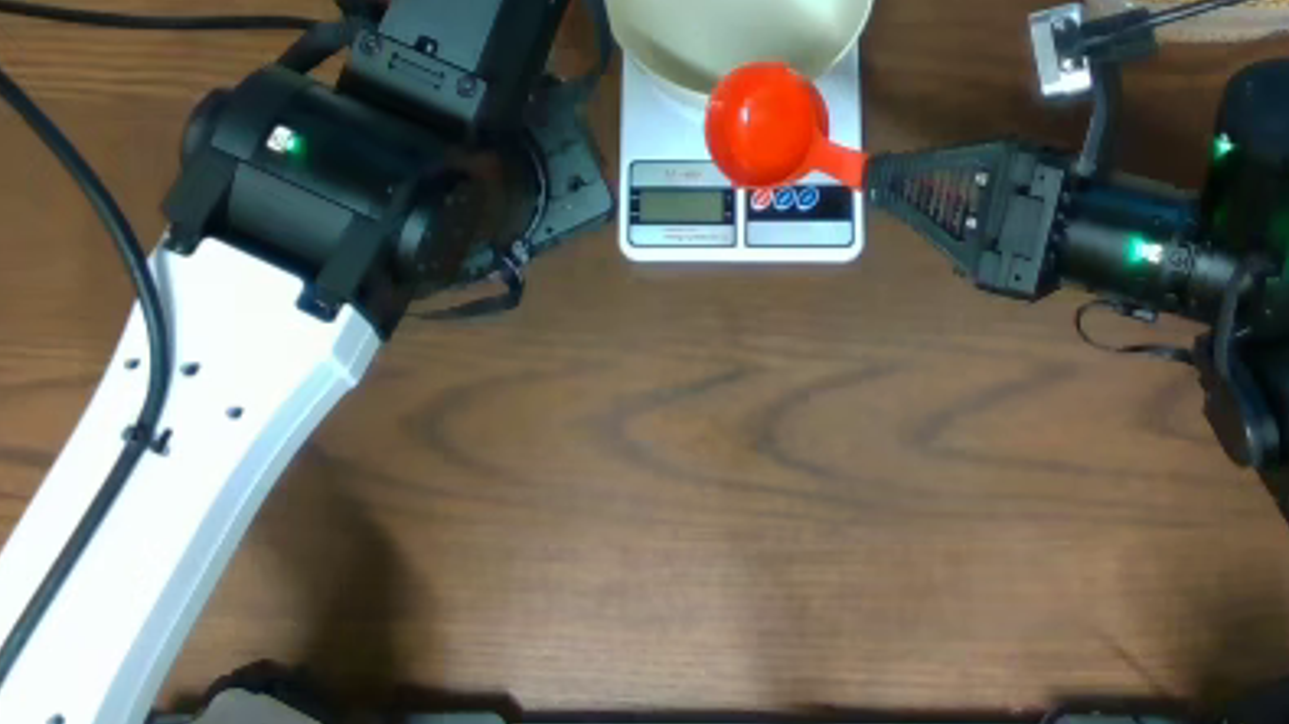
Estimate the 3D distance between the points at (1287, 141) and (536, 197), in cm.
29.3
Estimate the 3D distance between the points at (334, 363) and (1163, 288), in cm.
37.5
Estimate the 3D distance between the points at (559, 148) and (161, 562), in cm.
26.0
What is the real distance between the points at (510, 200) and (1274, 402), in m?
0.31
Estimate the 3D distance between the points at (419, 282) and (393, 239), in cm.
2.5
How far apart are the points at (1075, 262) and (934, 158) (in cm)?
8.4
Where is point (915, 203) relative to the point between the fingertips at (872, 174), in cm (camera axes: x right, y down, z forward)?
1.8, 1.4, -1.7
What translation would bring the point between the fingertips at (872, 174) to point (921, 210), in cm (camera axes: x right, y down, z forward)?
2.0, 1.7, -1.9
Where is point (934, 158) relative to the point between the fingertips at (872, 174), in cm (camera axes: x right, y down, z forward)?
2.6, -0.7, -2.3
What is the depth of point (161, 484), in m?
0.42
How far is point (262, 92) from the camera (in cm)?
45.9
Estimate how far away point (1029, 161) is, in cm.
66.9
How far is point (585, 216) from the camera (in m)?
0.62
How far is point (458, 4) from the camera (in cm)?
50.1
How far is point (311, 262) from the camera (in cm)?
43.7
